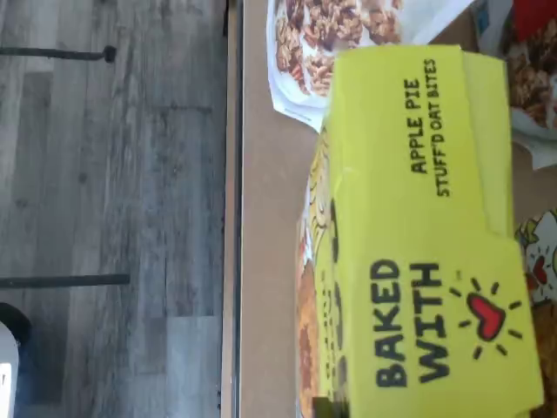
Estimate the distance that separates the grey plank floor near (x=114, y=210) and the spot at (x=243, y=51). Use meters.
0.755 meters
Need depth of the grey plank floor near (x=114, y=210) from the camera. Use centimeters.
100.8 centimeters
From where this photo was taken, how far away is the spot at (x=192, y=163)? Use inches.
41.5 inches
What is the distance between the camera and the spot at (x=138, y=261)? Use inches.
38.9 inches
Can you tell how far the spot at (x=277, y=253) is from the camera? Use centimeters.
28.4 centimeters
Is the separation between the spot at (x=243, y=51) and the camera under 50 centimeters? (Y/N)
Y
